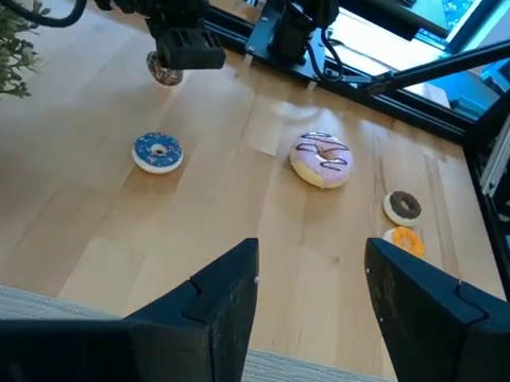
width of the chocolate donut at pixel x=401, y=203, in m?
0.047 m

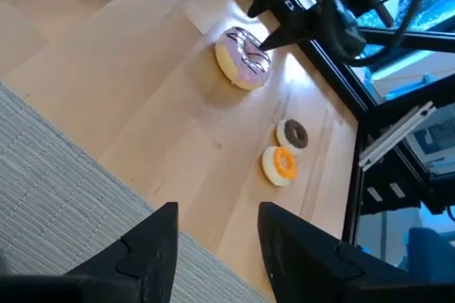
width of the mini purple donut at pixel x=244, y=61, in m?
0.077 m

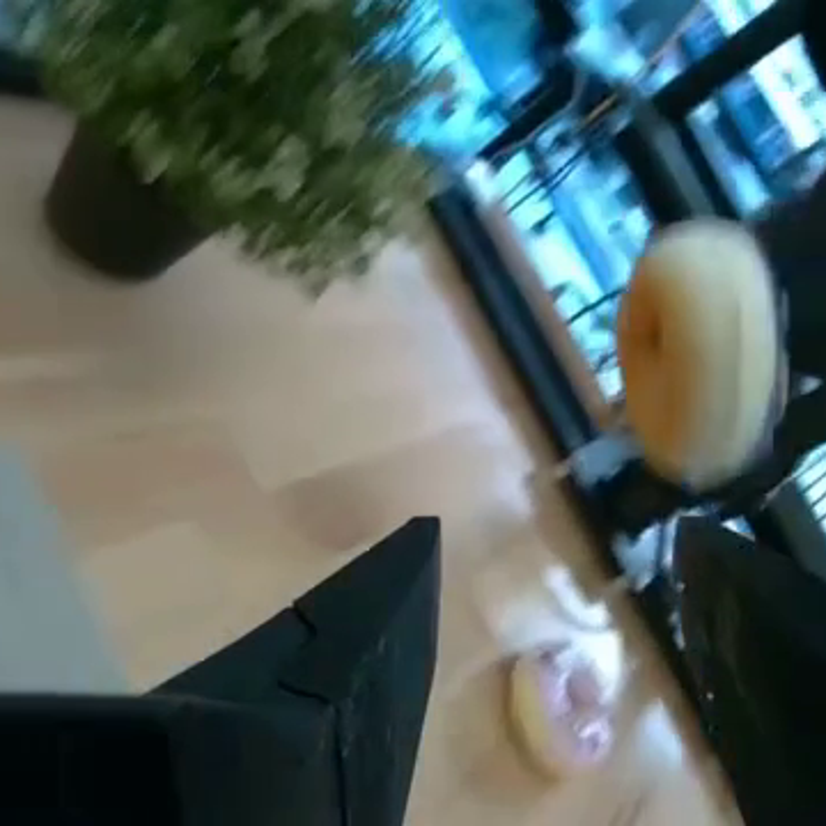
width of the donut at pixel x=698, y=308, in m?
0.029 m

